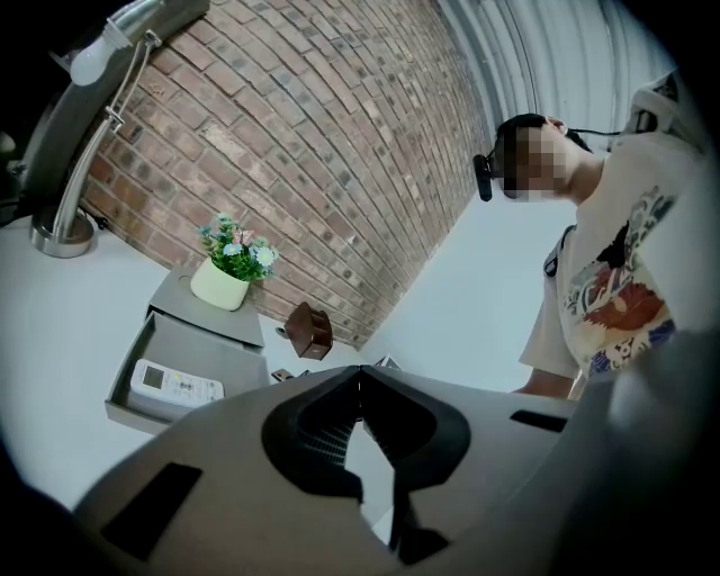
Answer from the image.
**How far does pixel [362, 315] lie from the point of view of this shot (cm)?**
85.1cm

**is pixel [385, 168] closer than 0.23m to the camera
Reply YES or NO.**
NO

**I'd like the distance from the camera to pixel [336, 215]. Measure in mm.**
535mm

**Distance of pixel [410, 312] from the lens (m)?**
0.938m

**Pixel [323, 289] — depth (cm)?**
63.5cm

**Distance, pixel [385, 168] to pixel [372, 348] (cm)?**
89.6cm

